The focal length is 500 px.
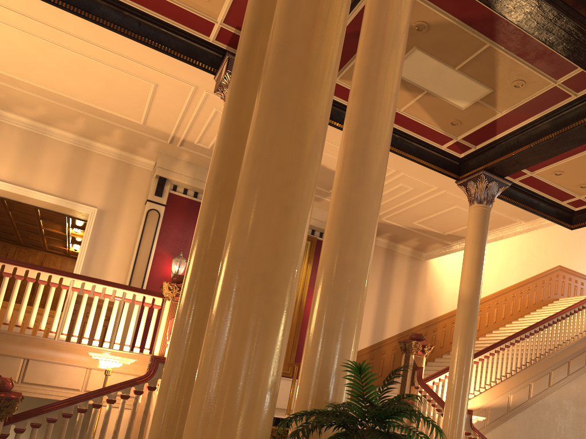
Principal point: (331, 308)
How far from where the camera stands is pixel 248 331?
6.45ft

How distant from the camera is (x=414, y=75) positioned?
21.4 feet

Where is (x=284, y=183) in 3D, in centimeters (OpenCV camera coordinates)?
(-21, -52, 209)

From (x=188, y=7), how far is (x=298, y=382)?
17.0 feet

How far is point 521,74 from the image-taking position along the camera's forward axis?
6.20m

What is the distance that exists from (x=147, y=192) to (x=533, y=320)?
11.1 m

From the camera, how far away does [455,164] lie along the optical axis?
848cm

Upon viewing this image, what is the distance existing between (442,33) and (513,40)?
818 mm

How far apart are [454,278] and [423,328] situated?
192cm

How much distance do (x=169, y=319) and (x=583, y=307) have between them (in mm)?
8975

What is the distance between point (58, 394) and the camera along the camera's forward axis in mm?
6334

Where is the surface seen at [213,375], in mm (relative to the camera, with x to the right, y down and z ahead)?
(-462, 264, 1949)

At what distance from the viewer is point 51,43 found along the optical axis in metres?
7.21

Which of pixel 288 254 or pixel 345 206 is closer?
pixel 288 254

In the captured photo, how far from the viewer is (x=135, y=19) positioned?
6198mm

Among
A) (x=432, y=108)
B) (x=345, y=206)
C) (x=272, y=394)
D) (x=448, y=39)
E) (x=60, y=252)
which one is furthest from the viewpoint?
(x=60, y=252)

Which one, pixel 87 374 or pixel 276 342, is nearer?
pixel 276 342

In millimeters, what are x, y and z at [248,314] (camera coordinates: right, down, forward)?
(-332, 24, 1978)

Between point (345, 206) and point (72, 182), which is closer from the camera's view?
point (345, 206)

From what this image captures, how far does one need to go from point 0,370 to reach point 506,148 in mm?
7577

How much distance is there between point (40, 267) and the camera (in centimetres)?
634

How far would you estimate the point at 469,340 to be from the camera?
25.5 feet

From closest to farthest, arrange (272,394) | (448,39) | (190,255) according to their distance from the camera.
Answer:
1. (272,394)
2. (190,255)
3. (448,39)
